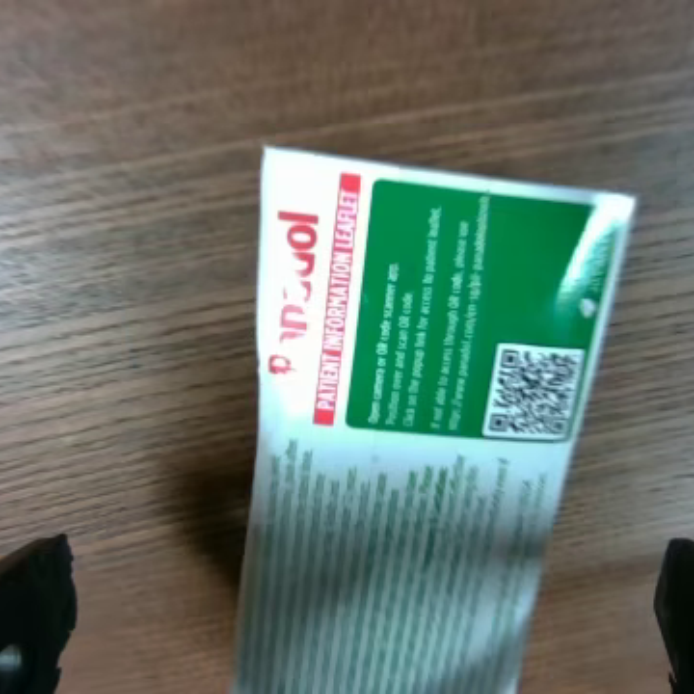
the green-and-white packet at column 438, row 278 L-R distance from jaws: 0.010 meters right
camera range to the green-and-white packet at column 438, row 278: 0.080 meters
